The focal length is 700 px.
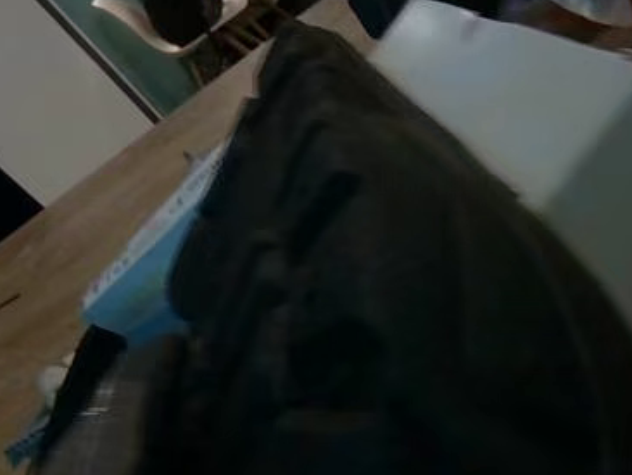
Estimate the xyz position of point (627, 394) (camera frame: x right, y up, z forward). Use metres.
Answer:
(0.032, -0.016, 0.075)

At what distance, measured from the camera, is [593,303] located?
7.8cm

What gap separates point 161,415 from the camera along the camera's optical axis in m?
0.081

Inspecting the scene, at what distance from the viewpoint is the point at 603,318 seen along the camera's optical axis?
79mm

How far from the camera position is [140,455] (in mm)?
72

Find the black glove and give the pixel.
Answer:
(406, 360)

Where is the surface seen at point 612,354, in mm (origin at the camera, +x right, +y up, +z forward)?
(31, -12, 76)

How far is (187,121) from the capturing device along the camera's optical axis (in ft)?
1.943

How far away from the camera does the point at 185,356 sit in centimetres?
9.6

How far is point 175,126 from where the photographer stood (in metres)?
0.614

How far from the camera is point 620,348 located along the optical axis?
80 mm
